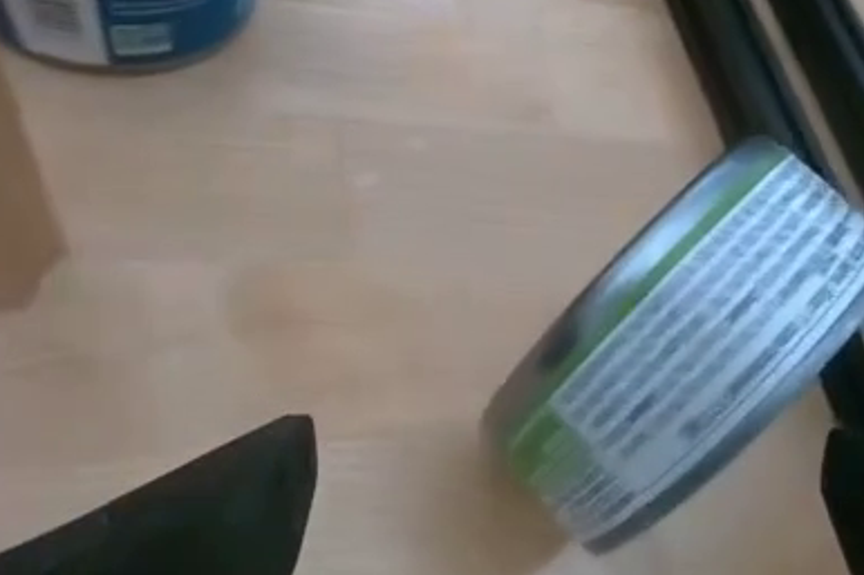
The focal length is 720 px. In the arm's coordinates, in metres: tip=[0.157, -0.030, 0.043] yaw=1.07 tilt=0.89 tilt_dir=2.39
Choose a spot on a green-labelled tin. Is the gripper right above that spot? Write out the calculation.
Green-labelled tin: pixel (699, 343)
Going straight down, the gripper lands at: (562, 457)
Error right in the picture ~ 0.014 m
Error up in the picture ~ 0.014 m
Picture right, in the arm's axes = (cos(yaw), sin(yaw)) = (cos(1.07), sin(1.07)) = (0.480, 0.877)
Picture up, in the arm's axes = (-sin(yaw), cos(yaw)) = (-0.877, 0.480)
Move = error right * picture right + error up * picture up = 0.014 * (0.480, 0.877) + 0.014 * (-0.877, 0.480) = (-0.006, 0.019) m
Target = tip + move = (0.157, -0.030) + (-0.006, 0.019) = (0.151, -0.011) m
Distance to move = sqrt((-0.006)**2 + 0.019**2) = 0.01992 m
Lined up (within 0.02 m)? 0.01992 < 0.02, so yes
